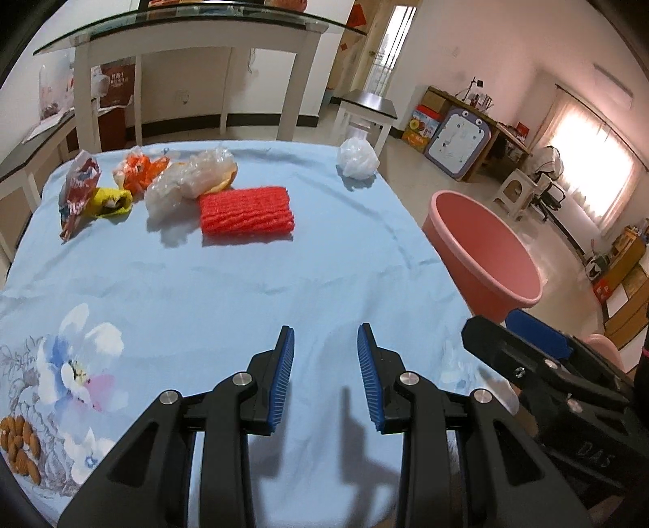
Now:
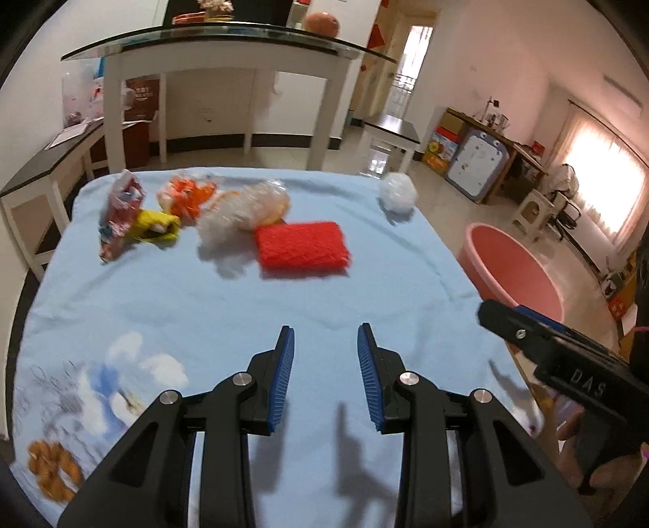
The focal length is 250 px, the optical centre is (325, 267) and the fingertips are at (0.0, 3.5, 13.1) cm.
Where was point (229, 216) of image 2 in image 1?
[170, 184]
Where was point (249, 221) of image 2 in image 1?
[191, 188]
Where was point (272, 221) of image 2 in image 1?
[219, 188]
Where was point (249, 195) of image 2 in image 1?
[193, 164]
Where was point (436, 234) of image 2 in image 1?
[398, 200]
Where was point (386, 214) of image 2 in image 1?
[344, 180]
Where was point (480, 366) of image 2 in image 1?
[441, 339]
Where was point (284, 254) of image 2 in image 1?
[224, 219]
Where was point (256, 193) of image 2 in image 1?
[200, 161]
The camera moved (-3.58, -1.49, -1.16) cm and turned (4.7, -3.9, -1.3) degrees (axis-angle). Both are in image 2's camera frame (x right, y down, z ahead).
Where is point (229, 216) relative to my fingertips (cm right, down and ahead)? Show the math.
Match in image 1: (170, 184)
Lens distortion: too large to triangulate
Estimated depth ≈ 20.7 cm
Right of the camera ≈ -8.5 cm
Down from the camera ≈ -4.6 cm
Offset = (right, down, depth) − fingertips = (-8.5, -4.6, 20.7) − (0.0, 3.5, 13.1) = (-8.5, -8.1, 7.6) cm
Would the fingertips close on that exact spot? no
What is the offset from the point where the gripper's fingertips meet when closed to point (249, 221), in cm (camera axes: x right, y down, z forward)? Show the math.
Match in image 1: (191, 188)
Lens distortion: too large to triangulate
Estimated depth ≈ 21.8 cm
Right of the camera ≈ -6.9 cm
Down from the camera ≈ -4.3 cm
Offset = (right, down, depth) − fingertips = (-6.9, -4.3, 21.8) − (0.0, 3.5, 13.1) = (-6.9, -7.8, 8.7) cm
Would the fingertips close on that exact spot? no
